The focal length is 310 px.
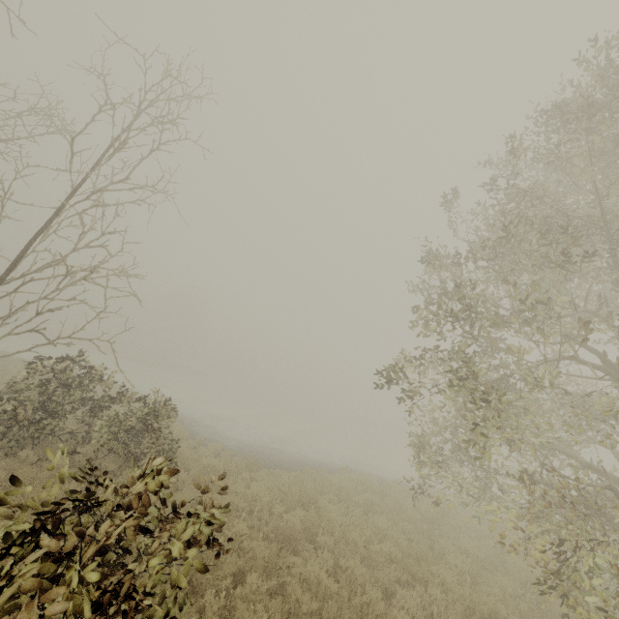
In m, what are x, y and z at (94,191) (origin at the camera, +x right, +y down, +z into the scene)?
(-4.65, -2.54, 6.68)

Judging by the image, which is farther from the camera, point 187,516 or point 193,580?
point 193,580

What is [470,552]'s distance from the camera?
9.39 metres

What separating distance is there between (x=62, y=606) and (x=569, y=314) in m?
11.2

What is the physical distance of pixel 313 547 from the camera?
25.7ft

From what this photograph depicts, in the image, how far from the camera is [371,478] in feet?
51.6

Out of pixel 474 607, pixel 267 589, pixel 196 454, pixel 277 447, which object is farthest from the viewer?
pixel 277 447

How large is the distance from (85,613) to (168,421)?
306 inches

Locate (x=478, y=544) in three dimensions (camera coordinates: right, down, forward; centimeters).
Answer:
(567, 788, 1040)

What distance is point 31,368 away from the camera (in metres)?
8.02

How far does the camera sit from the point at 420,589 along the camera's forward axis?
6652 mm

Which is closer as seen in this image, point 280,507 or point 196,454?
point 280,507

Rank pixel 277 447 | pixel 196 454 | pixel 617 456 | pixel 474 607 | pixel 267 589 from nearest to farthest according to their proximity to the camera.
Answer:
1. pixel 267 589
2. pixel 474 607
3. pixel 617 456
4. pixel 196 454
5. pixel 277 447

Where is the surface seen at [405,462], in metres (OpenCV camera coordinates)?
(8.85, 14.10, 28.47)

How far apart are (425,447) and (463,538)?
316cm

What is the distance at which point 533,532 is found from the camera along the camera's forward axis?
5840 millimetres

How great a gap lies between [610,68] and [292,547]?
42.5 ft

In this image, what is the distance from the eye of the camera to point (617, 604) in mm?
4961

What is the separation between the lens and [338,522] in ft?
29.2

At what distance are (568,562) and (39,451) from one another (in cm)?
1131

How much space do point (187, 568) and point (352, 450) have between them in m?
27.1

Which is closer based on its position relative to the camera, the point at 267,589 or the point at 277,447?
the point at 267,589
